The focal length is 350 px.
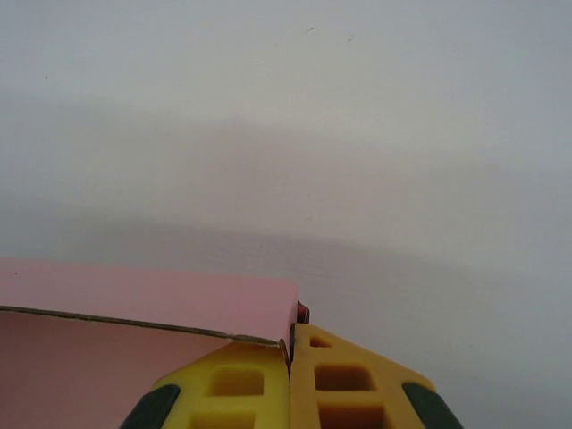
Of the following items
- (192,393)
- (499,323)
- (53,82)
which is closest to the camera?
(192,393)

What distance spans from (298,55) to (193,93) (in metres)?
0.100

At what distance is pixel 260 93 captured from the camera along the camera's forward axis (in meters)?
0.292

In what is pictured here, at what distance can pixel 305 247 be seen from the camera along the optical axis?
219mm

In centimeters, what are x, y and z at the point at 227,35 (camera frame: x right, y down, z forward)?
(-5.9, -17.4, 33.7)

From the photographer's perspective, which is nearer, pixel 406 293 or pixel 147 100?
pixel 406 293

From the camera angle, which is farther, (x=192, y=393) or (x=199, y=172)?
(x=199, y=172)

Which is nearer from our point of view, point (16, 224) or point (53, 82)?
point (16, 224)

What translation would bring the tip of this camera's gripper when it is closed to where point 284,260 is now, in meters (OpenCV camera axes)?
(-0.003, -0.007, 0.122)

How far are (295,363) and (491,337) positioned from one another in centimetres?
15.9

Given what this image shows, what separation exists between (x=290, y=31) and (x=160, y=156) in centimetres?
17.6

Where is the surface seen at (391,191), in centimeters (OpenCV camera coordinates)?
(7.0, -1.5, 23.4)

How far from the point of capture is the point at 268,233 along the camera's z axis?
22.6cm

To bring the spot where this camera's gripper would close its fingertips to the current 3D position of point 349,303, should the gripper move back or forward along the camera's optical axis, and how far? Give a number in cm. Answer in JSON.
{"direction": "forward", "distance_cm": 10.6}

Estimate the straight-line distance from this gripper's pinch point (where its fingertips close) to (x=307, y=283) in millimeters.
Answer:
114

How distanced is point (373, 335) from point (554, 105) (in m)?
0.224

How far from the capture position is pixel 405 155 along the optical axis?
248 mm

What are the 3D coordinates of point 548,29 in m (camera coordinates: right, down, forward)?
(0.228, -0.162, 0.303)

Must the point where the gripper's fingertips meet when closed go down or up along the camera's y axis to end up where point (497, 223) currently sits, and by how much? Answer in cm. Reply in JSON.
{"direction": "up", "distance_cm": 2.9}

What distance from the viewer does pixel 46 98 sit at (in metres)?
0.313

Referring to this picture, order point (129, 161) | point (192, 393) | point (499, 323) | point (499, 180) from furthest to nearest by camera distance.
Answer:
point (129, 161) > point (499, 180) > point (499, 323) > point (192, 393)

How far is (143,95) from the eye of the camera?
11.96 inches

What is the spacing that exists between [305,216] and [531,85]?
0.212 meters

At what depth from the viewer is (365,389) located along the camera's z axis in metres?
0.068

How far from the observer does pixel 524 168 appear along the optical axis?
0.769ft

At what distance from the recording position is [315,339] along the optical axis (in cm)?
8.3

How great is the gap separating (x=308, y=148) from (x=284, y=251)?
0.274 ft
